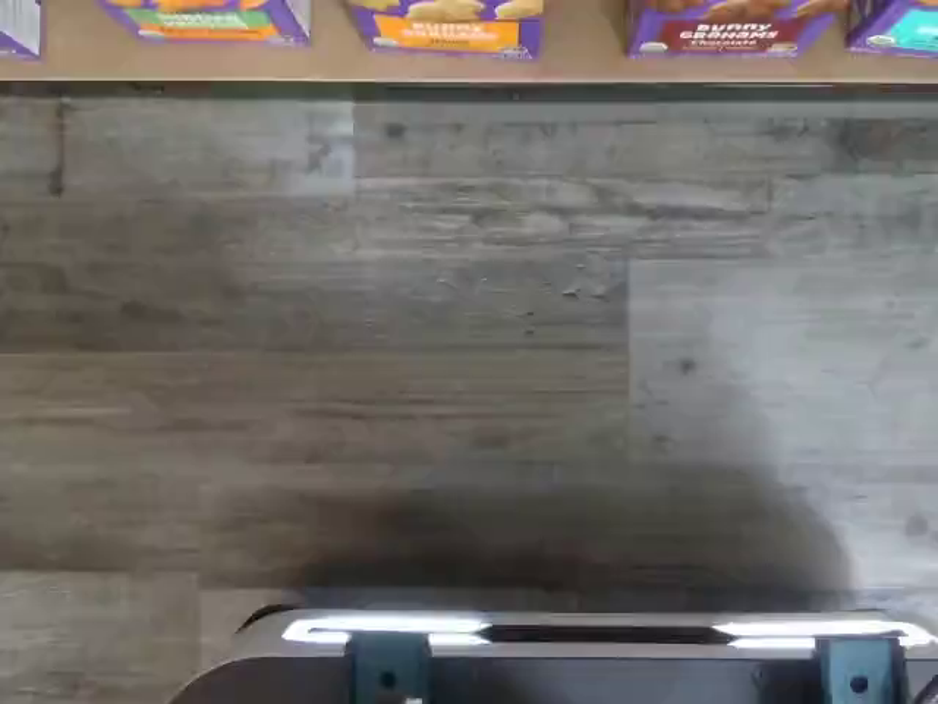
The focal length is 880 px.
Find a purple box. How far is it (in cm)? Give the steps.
Pixel: (496, 28)
Endpoints: (359, 30), (541, 30)
Span in pixels = 541 - 359 = 182 px
Physical span ≈ 13.8 cm
Depth = focal length × physical span / span in pixels = 880 × 13.8 / 182 = 66.7 cm
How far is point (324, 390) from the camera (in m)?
0.80
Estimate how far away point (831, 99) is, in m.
0.79
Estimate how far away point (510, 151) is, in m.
0.79
